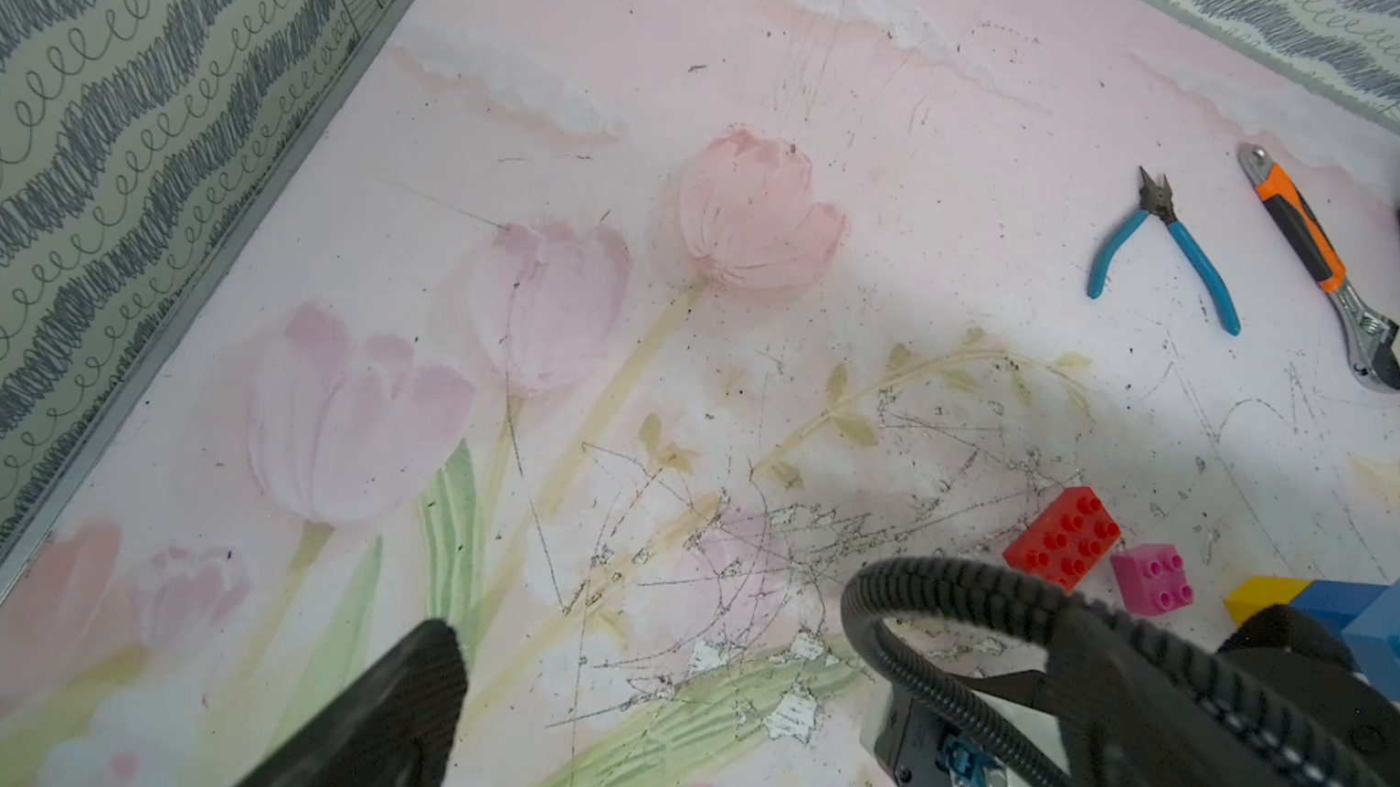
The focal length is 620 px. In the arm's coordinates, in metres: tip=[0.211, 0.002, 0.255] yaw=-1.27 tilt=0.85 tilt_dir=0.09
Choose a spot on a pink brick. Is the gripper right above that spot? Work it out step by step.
Pink brick: pixel (1149, 568)
Where the gripper would land: (648, 580)
Offset right in the image: about 0.285 m
Offset up in the image: about 0.003 m
Image right, in the arm's axes = (cos(yaw), sin(yaw)) = (cos(-1.27), sin(-1.27)) = (0.296, -0.955)
Image up, in the arm's axes = (-sin(yaw), cos(yaw)) = (0.955, 0.296)
Move = offset right * image right + offset up * image up = 0.285 * (0.296, -0.955) + 0.003 * (0.955, 0.296) = (0.087, -0.271) m
Target = tip + move = (0.211, 0.002) + (0.087, -0.271) = (0.298, -0.269) m
Length of the move = sqrt(0.087^2 + (-0.271)^2) = 0.285 m
Lined up (within 0.02 m)? 0.285 >= 0.02, so no
